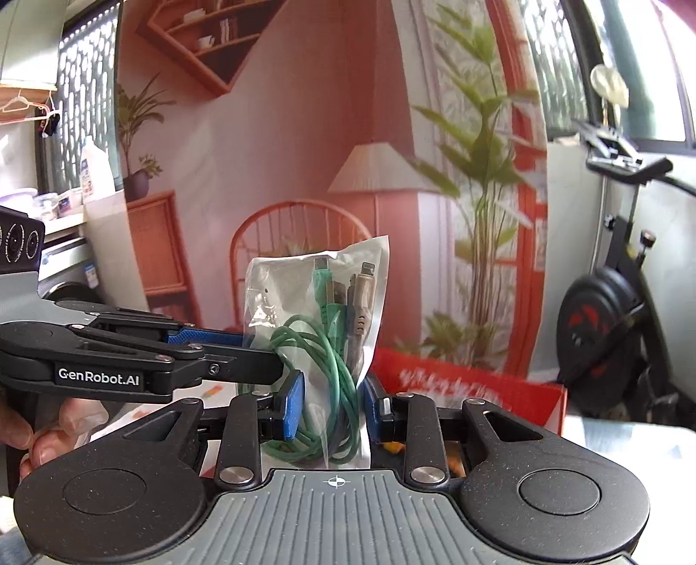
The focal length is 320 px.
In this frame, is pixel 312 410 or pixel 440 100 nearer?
pixel 312 410

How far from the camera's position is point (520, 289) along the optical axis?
2.705 feet

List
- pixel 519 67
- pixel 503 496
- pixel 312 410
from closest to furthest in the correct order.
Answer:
1. pixel 503 496
2. pixel 312 410
3. pixel 519 67

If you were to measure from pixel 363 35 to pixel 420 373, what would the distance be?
0.811 m

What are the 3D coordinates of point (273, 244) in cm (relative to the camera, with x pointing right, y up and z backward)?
(-15.8, 15.8, -85.3)

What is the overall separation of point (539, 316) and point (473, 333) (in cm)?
22.6

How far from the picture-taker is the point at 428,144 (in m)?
0.720

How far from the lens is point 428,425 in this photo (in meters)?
0.079

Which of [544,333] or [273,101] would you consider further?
[544,333]

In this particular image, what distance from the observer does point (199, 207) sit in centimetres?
82.7

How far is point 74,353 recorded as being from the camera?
8.8 centimetres

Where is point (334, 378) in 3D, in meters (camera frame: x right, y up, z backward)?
(0.001, -0.031, -0.135)

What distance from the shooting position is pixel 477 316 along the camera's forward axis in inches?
34.21

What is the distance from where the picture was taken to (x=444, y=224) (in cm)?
79.0

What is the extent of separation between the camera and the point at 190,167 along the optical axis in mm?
786

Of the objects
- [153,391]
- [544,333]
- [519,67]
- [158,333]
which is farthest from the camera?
[544,333]

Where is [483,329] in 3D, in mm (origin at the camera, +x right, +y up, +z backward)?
(444, -75, -880)

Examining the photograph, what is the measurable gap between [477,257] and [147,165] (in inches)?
38.71

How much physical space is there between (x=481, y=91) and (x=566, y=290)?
0.899 m

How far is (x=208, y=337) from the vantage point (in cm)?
19.3

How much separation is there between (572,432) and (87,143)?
76.71 inches

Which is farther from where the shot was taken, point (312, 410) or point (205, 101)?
point (205, 101)

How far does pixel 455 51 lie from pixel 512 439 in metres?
0.922
